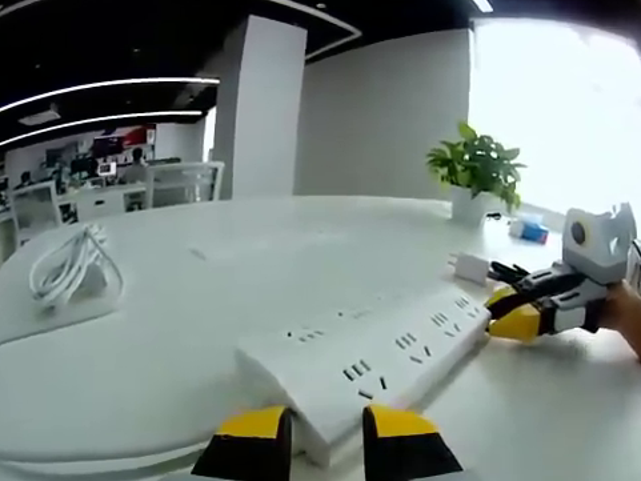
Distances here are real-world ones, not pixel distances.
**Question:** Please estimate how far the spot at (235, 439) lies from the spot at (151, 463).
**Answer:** around 7.1 cm

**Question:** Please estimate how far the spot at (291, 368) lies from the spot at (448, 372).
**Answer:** around 12.4 cm

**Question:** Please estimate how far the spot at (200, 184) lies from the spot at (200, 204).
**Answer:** around 73.7 cm

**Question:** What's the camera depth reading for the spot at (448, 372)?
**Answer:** around 17.3 cm

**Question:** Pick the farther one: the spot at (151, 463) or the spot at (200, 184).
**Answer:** the spot at (200, 184)

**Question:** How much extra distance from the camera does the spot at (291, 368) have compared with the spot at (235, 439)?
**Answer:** around 4.8 cm

